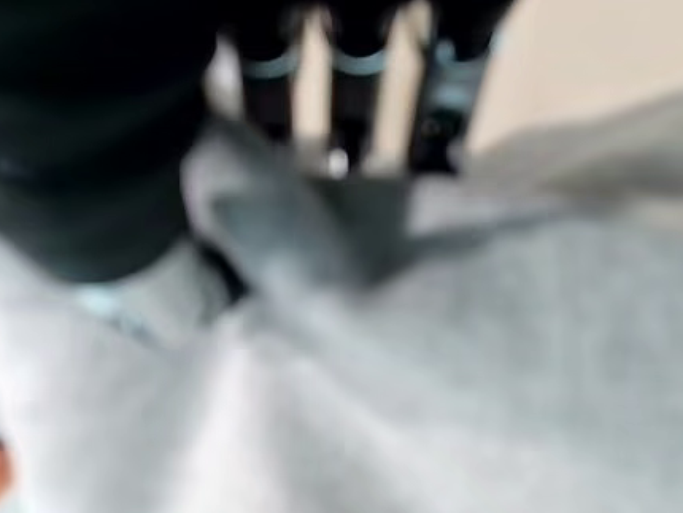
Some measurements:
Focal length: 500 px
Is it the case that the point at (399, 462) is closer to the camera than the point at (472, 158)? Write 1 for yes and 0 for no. 1
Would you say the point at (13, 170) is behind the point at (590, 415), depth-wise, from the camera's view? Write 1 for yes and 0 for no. 0
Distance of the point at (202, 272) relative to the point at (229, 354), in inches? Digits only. 0.9
